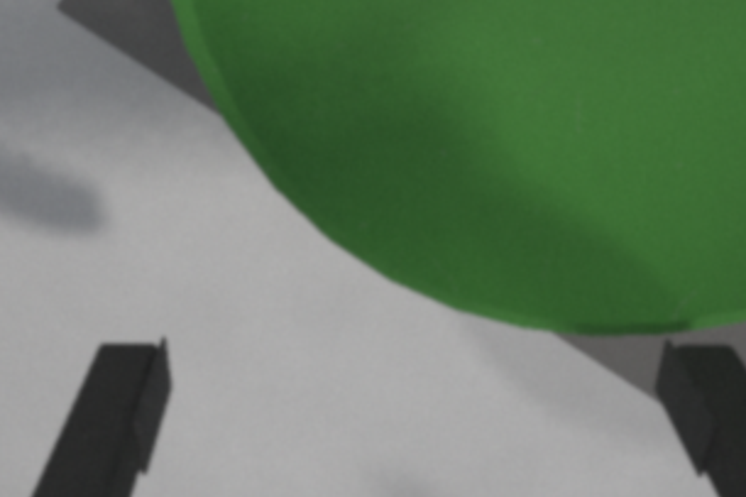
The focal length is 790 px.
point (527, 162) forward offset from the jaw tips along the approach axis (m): 0.030
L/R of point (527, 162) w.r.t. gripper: right
